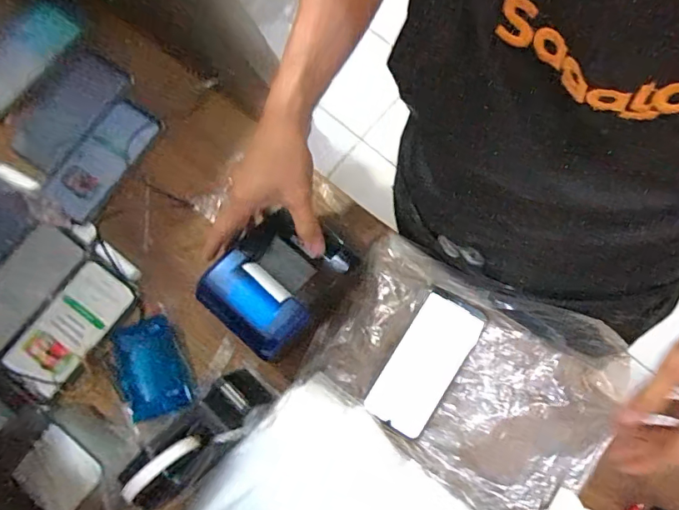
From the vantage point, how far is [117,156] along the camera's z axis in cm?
64.7

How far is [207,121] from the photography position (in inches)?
25.74

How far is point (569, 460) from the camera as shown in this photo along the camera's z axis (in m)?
0.467

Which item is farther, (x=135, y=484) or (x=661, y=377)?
(x=135, y=484)

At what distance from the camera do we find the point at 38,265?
2.052 feet

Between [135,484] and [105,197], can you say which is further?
[105,197]

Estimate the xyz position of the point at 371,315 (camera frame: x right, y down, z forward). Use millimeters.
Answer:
(41, 73, 553)

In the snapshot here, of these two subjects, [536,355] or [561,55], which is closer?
[561,55]

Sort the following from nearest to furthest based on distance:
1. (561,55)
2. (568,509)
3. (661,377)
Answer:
1. (561,55)
2. (661,377)
3. (568,509)

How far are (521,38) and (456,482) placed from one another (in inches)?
17.40

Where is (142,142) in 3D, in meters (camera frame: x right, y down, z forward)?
(-0.241, -0.138, 0.647)

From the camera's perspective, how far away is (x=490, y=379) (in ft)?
1.681

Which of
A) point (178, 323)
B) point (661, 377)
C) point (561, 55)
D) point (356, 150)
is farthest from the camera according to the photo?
point (356, 150)

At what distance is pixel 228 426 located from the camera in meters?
0.509

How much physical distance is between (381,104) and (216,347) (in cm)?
103.7

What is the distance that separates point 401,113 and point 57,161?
0.977 m

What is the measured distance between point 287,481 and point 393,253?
27.9cm

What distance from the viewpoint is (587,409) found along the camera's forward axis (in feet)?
1.555

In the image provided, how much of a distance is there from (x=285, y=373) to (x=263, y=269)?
12.9 centimetres

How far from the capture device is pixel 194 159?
0.646 metres

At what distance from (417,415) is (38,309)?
0.465m

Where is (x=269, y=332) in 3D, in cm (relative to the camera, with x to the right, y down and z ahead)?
(-6.9, 8.1, 49.3)

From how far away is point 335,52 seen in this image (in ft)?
1.466
